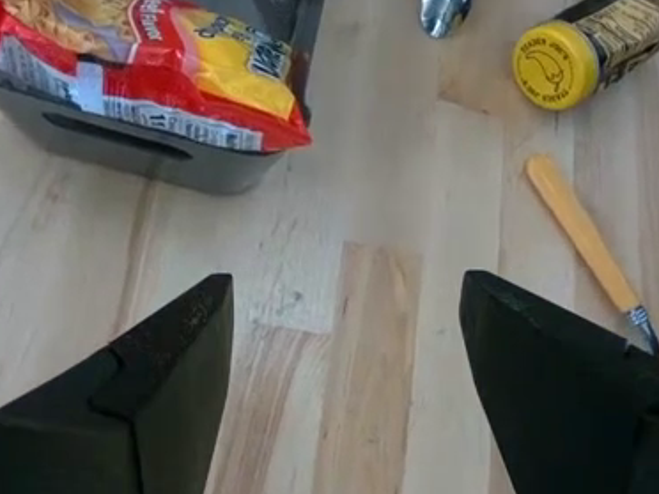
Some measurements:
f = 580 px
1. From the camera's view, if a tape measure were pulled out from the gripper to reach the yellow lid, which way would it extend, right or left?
right
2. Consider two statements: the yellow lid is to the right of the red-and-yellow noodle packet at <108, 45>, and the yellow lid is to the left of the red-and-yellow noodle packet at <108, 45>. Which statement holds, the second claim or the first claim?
the first claim
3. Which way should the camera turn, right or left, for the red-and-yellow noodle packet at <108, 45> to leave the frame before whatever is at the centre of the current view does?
right
